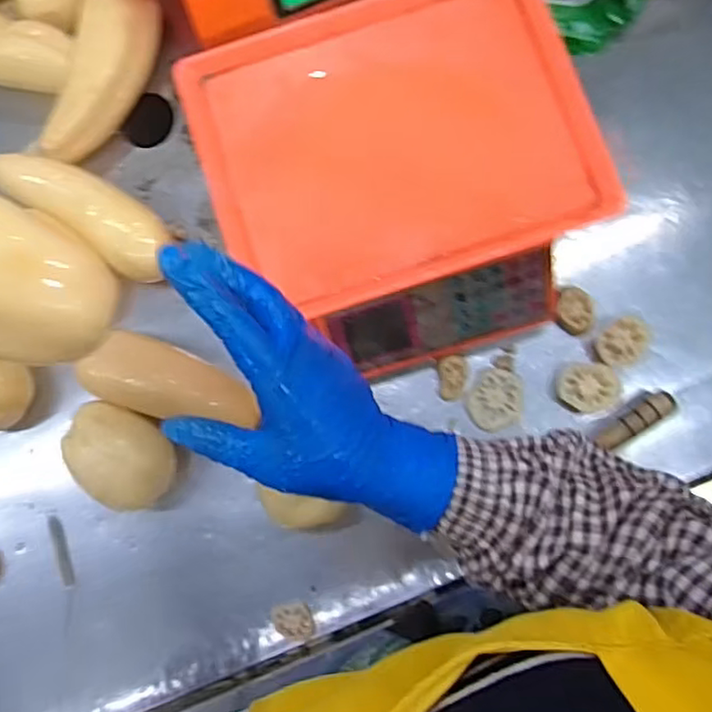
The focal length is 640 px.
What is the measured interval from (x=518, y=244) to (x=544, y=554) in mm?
243

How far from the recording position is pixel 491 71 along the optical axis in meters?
0.514

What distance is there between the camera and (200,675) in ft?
1.871

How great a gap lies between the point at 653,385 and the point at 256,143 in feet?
1.331

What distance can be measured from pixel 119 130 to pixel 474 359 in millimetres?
409

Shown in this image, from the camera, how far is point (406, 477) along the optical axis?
34.9cm

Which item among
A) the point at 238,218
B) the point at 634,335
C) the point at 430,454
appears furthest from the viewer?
the point at 634,335

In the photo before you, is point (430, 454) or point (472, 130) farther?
point (472, 130)

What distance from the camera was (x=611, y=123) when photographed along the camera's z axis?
663 mm

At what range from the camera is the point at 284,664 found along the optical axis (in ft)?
1.819

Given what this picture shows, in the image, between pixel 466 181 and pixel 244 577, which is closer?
pixel 466 181

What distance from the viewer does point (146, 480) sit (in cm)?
54.6

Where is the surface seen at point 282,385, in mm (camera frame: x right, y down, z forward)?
(-37, 15, 327)

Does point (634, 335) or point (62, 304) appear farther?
point (634, 335)

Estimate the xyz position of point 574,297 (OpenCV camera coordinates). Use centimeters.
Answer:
(19.9, -5.3, 58.6)

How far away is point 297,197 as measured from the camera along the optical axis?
51.3 centimetres

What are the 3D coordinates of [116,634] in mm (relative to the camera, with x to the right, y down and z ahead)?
(-216, 250, 579)

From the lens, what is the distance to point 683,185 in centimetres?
61.6

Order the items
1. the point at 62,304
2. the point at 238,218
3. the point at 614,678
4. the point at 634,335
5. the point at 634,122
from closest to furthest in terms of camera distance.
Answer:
the point at 614,678 → the point at 62,304 → the point at 238,218 → the point at 634,335 → the point at 634,122

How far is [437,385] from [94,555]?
1.153 ft

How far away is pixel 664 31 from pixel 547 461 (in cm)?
52.4

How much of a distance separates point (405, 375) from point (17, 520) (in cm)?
38.5

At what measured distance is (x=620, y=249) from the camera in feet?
2.018
